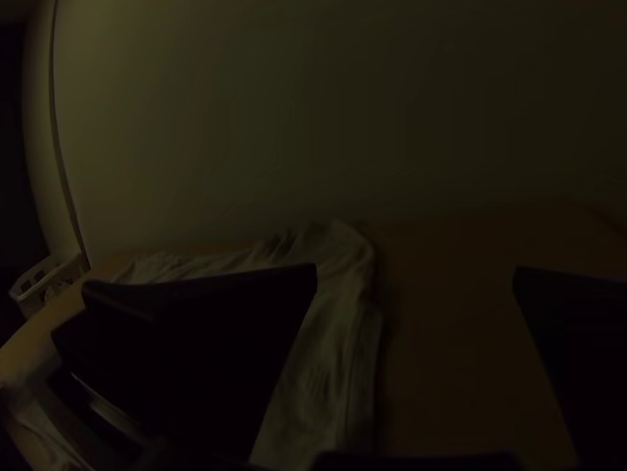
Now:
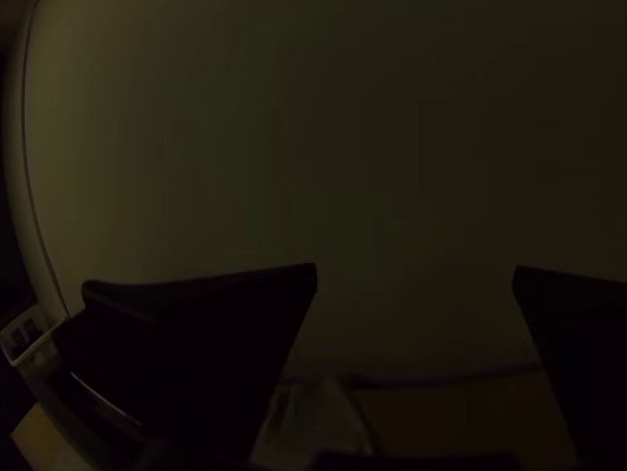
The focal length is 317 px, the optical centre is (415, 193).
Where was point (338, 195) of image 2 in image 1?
[354, 48]
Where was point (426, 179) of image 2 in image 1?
[417, 34]
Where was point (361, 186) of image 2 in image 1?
[371, 40]
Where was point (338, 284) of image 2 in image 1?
[351, 120]
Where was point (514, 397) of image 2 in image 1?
[503, 216]
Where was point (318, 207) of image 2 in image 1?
[339, 58]
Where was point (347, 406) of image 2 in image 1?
[353, 233]
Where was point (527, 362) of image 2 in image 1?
[514, 204]
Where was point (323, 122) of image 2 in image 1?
[345, 1]
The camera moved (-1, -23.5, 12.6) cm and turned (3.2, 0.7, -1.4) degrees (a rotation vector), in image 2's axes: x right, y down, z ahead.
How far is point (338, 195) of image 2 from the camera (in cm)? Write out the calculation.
Same point in image 1: (354, 48)
Lens distortion: too large to triangulate
Estimated depth ~ 40.2 cm
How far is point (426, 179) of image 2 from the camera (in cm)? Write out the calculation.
Same point in image 1: (417, 34)
Lens distortion: too large to triangulate
Estimated depth ~ 39.8 cm
